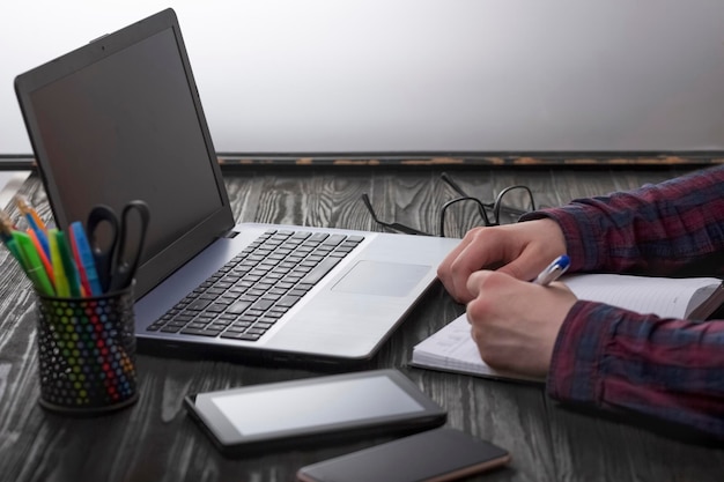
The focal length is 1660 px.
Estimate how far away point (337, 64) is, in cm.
229.4
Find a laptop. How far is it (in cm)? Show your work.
Location: (192, 224)
Edges: (36, 68), (372, 353)
Size in the image = √((372 - 36)² + (353 - 68)²) = 441 px
Physical size ≈ 42.4 cm
Depth = focal length × physical size / size in the image = 1660 × 42.4 / 441 = 159.6 cm
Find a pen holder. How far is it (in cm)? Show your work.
Location: (87, 353)
Edges: (85, 414), (89, 297)
Size in the image = √((89 - 85)² + (414 - 297)²) = 117 px
Physical size ≈ 9.6 cm
Depth = focal length × physical size / size in the image = 1660 × 9.6 / 117 = 136.2 cm
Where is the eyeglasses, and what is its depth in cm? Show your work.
Location: (482, 207)
Edges: (374, 219), (533, 200)
Size in the image = √((533 - 374)² + (219 - 200)²) = 160 px
Physical size ≈ 19.2 cm
Depth = focal length × physical size / size in the image = 1660 × 19.2 / 160 = 199.2 cm
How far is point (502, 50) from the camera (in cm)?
228.3
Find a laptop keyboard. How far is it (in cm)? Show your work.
Location: (258, 286)
Edges: (149, 330), (362, 237)
Size in the image = √((362 - 149)² + (330 - 237)²) = 232 px
Physical size ≈ 22.4 cm
Depth = focal length × physical size / size in the image = 1660 × 22.4 / 232 = 160.3 cm
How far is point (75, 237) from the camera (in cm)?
135.1
